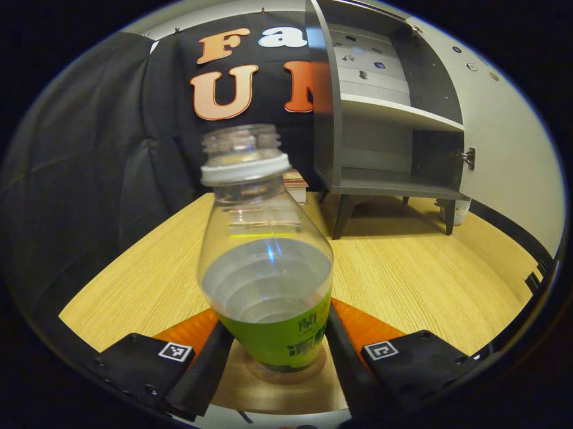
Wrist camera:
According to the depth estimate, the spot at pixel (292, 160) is 76 centimetres from the camera.
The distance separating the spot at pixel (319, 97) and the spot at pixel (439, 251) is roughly 53 centimetres.
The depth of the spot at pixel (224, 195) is 8 centimetres.
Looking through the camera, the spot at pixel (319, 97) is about 42 centimetres away.
